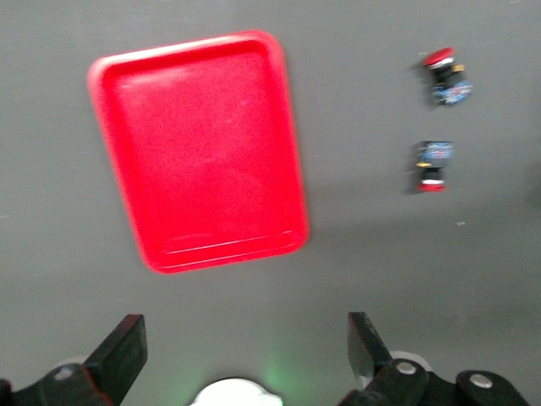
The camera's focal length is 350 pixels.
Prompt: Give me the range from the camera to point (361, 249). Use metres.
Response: Approx. 0.60 m.

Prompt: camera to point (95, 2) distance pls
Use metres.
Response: Approx. 0.46 m.

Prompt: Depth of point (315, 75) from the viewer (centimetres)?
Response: Approx. 51 cm.

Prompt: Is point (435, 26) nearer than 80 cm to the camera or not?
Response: Yep.

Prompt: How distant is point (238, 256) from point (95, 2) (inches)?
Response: Approx. 16 in.

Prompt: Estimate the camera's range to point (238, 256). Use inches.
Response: Approx. 22 in.

